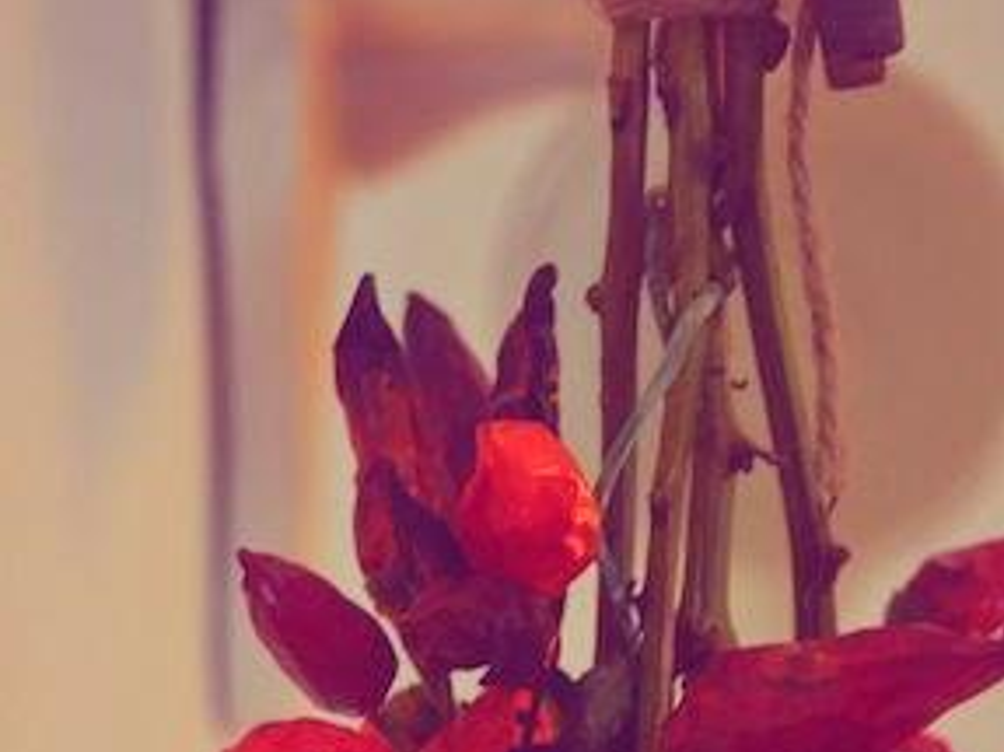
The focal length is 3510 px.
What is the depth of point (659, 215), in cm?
39.6
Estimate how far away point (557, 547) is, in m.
0.381
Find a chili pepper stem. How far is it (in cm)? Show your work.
Pixel: (774, 330)
Edges: (725, 29), (816, 631)
Size in pixels = √((816 - 725)² + (631 - 29)²) = 609 px
True size ≈ 6.8 cm
Depth = focal length × true size / size in pixels = 3510 × 6.8 / 609 = 39.2 cm
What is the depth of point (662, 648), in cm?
38.6
